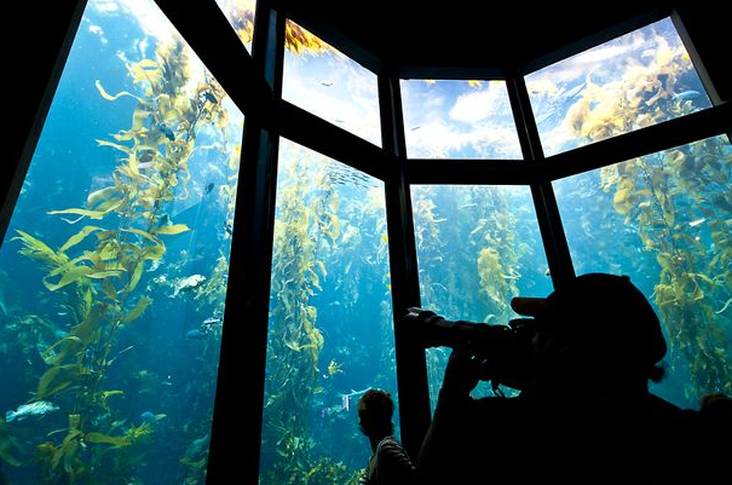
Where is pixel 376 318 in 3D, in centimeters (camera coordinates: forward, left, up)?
(466, -14, -111)

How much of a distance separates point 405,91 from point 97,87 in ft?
6.99

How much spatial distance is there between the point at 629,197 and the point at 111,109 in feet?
11.9

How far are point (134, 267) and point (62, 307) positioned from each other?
467 millimetres

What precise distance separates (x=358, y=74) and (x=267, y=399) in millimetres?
2633

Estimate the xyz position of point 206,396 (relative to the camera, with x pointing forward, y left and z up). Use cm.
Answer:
(142, 74, -71)

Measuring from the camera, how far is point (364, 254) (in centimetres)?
565

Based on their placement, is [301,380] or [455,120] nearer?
[455,120]

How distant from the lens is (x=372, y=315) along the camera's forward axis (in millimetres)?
5469

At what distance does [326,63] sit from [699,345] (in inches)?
144

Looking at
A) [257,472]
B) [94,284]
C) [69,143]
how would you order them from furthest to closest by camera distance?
[69,143], [94,284], [257,472]

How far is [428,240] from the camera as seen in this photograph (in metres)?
3.33

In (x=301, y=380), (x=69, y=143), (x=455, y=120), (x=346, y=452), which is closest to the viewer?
(x=69, y=143)

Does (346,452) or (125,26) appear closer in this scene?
(125,26)

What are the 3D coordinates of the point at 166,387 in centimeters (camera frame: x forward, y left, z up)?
(243, 160, -116)

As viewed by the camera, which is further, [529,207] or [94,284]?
[529,207]

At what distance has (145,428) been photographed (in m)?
2.02

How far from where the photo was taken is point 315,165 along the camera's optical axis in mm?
2381

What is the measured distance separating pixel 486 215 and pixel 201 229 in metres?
3.18

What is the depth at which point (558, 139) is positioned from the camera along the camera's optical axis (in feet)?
8.13

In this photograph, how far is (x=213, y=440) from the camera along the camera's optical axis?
1.14m

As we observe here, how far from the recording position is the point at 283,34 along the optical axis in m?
2.08

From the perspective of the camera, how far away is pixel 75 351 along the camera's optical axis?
1.38 metres
